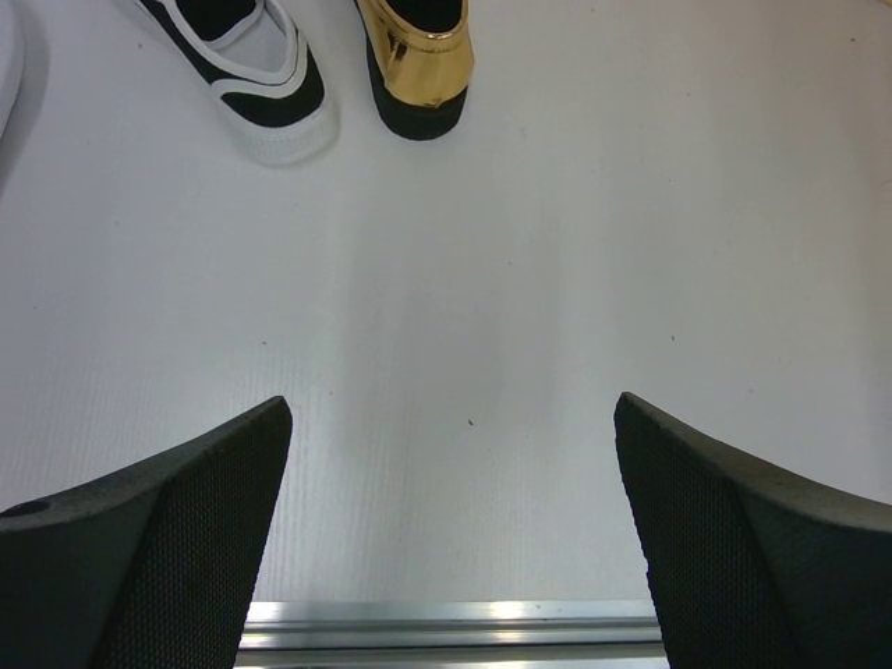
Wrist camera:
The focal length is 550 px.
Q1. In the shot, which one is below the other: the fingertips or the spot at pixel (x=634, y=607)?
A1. The spot at pixel (x=634, y=607)

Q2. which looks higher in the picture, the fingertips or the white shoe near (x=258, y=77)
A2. The white shoe near (x=258, y=77)

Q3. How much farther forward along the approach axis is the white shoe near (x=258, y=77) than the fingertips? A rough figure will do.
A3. 10 inches

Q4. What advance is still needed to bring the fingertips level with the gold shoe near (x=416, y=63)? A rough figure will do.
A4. 11 inches

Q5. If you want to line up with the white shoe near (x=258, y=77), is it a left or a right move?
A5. Left

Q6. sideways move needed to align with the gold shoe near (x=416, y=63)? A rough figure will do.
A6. Left by 1 inch

